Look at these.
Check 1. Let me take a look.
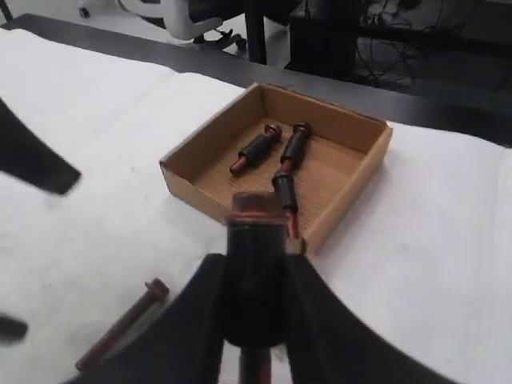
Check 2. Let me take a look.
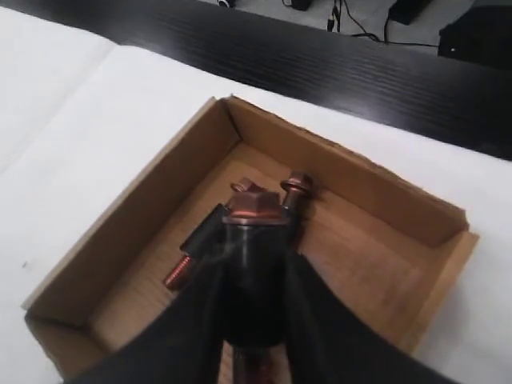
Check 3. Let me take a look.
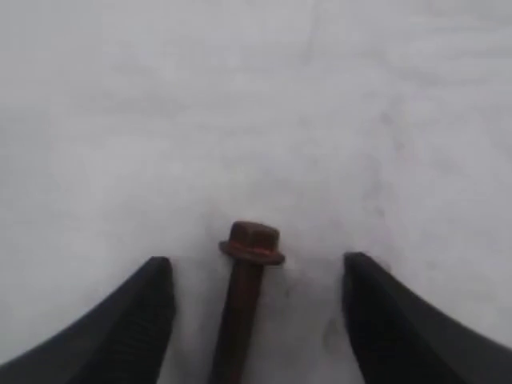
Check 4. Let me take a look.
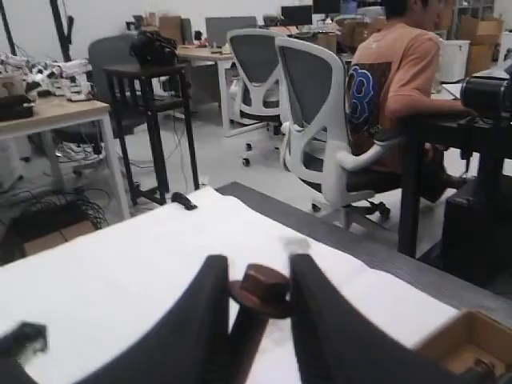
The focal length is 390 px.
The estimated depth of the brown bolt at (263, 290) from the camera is 0.109 metres.
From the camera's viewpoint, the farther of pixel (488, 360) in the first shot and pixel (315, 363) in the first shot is pixel (488, 360) in the first shot.
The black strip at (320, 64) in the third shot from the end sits 0.301 metres from the camera.
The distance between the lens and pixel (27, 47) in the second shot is 0.404 metres.
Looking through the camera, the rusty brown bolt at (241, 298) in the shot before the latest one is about 0.112 metres away.
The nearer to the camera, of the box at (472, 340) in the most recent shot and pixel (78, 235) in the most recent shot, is the box at (472, 340) in the most recent shot.
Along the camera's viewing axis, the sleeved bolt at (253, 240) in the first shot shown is 0.109 metres out.
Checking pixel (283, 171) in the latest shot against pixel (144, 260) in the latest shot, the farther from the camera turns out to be pixel (283, 171) in the latest shot.
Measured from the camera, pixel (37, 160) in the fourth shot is 3.335 metres away.
